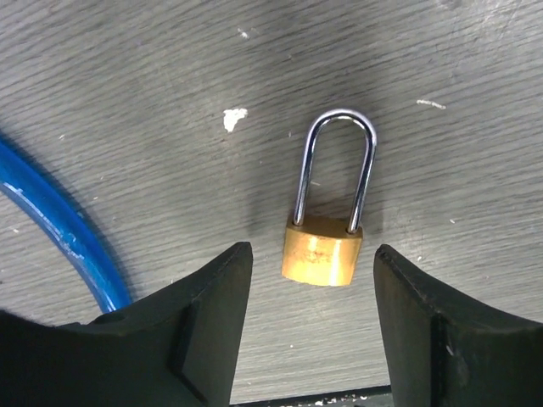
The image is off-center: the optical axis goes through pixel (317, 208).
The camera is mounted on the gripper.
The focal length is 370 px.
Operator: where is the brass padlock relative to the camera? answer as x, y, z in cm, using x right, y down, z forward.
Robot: (0.2, 1.2, 13.8)
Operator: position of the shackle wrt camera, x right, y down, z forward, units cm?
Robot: (0.7, -3.0, 11.7)
